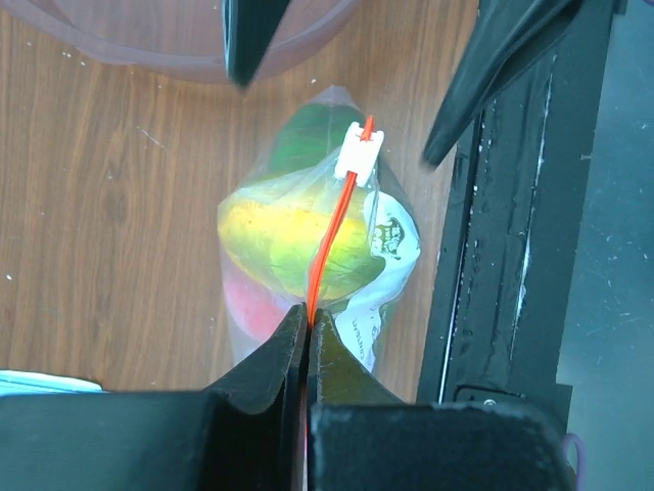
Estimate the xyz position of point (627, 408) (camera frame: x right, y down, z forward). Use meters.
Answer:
(0.302, 0.164, 0.404)

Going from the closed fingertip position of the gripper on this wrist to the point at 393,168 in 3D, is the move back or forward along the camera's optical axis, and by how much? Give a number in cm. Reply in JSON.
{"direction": "forward", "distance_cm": 27.8}

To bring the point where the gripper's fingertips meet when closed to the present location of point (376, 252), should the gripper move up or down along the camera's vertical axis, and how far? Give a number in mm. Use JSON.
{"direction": "up", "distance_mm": 23}

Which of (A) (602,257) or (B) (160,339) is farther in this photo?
(B) (160,339)

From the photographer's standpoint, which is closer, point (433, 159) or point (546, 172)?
point (433, 159)

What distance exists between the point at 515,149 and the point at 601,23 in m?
0.150

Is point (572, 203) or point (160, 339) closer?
point (572, 203)

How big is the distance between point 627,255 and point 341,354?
1.396 feet

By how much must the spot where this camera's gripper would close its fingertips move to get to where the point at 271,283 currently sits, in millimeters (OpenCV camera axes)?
(-17, -10, 16)

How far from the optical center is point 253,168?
1.441ft

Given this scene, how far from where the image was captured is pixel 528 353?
413 mm

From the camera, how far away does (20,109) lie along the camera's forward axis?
46.2 cm

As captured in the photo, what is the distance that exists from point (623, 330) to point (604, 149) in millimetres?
186

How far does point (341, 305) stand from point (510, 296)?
1.074 feet

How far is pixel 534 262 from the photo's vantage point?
410 mm

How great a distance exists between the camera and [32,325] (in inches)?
18.46

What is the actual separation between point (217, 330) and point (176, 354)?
57mm

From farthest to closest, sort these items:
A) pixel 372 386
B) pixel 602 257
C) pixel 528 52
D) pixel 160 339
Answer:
pixel 160 339 > pixel 602 257 > pixel 528 52 > pixel 372 386

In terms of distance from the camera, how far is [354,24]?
425 mm

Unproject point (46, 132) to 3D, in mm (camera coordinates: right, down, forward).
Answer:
(-336, -136, 460)

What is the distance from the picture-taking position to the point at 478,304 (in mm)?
420

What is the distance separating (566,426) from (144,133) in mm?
558

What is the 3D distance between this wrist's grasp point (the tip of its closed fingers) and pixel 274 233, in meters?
0.040

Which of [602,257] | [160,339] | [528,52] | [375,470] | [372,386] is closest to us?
[375,470]

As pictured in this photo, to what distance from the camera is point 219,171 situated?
0.443 m

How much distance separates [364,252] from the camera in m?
0.151

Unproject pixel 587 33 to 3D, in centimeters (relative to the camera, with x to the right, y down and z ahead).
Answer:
(25.7, -21.8, 39.9)
